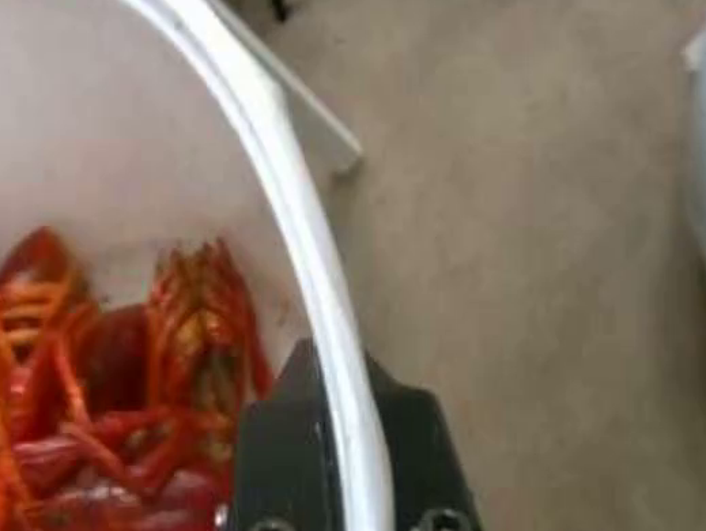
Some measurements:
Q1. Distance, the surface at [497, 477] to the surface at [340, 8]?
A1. 0.806 m

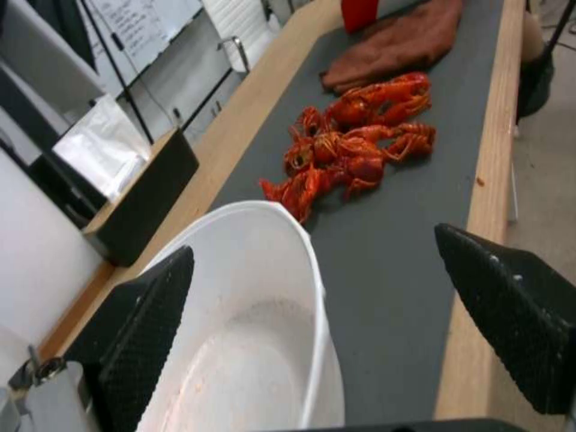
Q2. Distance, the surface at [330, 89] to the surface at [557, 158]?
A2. 1.206 m

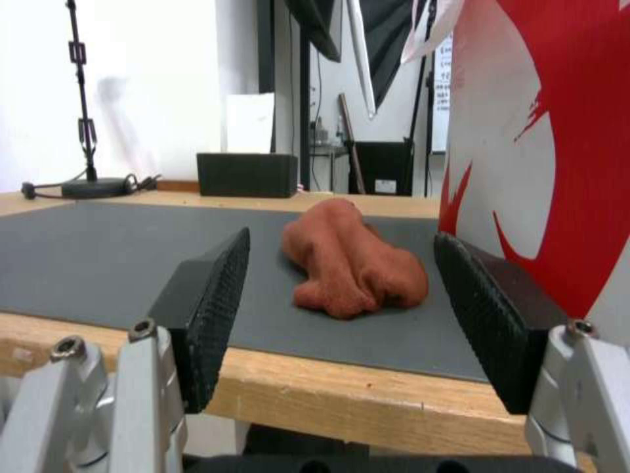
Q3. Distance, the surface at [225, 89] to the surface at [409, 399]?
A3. 0.848 m

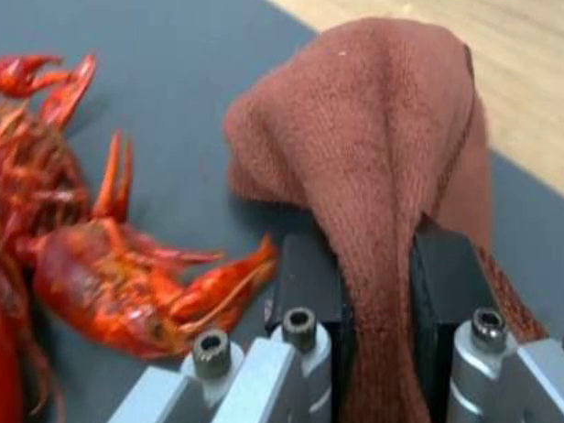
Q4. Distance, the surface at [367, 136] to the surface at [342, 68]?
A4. 0.019 m

